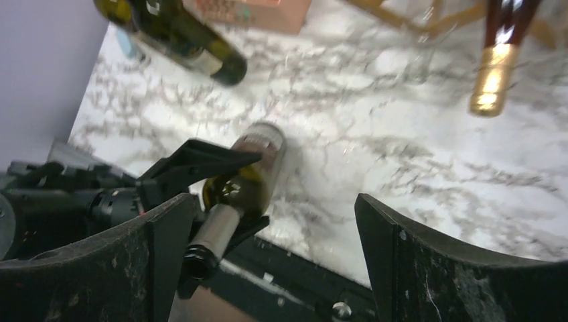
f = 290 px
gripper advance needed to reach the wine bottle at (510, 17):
19.4 cm
